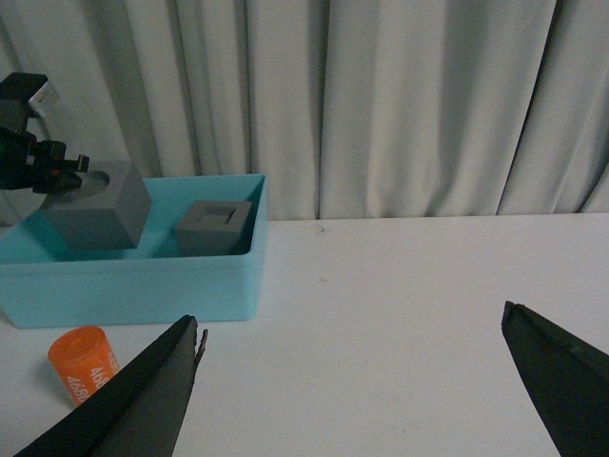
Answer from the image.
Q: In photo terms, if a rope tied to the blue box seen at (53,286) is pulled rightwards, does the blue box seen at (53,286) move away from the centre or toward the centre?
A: toward the centre
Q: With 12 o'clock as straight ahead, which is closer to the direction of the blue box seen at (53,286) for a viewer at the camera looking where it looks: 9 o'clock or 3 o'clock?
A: 9 o'clock
